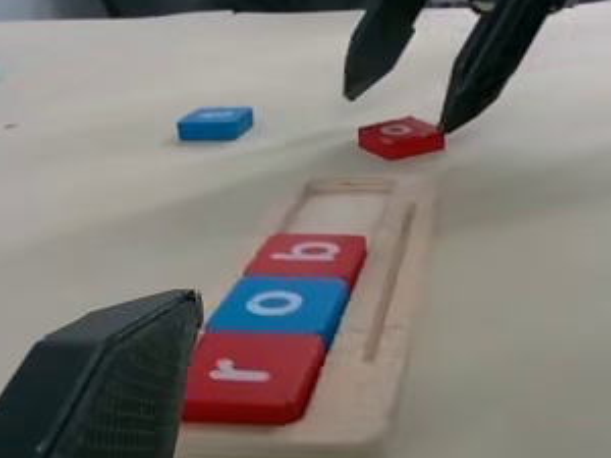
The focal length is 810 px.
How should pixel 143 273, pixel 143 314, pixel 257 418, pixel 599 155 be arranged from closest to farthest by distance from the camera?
pixel 143 314 < pixel 257 418 < pixel 143 273 < pixel 599 155

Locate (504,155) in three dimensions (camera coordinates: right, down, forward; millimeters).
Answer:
(84, -31, 332)

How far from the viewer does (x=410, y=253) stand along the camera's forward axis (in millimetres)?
241

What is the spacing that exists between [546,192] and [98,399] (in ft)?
0.81

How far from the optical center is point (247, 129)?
40.9 cm

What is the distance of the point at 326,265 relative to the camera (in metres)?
0.23

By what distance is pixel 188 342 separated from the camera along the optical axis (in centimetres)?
10.2

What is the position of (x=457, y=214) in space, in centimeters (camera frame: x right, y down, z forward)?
(5.4, -0.5, 28.0)

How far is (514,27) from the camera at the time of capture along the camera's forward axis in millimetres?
325

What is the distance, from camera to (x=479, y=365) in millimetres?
191

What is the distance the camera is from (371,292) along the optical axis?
0.717ft

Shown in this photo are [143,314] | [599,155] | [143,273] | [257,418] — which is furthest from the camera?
[599,155]

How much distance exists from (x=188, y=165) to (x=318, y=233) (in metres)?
0.13

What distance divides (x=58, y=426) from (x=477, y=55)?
0.962 feet

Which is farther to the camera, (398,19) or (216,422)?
(398,19)

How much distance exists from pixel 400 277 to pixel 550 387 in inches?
2.37

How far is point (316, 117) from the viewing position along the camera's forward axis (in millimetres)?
416

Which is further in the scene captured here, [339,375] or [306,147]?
[306,147]

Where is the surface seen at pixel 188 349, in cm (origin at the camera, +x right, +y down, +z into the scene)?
(-1.4, 1.5, 10.2)

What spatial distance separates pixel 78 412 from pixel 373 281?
16.1 cm

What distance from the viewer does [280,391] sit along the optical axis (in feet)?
0.56

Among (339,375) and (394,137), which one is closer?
(339,375)
